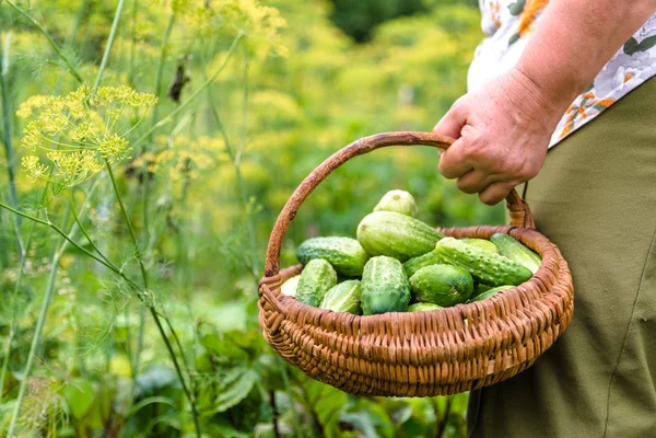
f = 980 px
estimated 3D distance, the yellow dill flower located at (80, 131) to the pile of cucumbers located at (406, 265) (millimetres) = 377
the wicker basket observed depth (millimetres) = 905
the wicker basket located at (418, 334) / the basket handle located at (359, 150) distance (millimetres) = 208
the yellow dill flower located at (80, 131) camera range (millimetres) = 970
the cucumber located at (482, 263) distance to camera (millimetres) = 1015
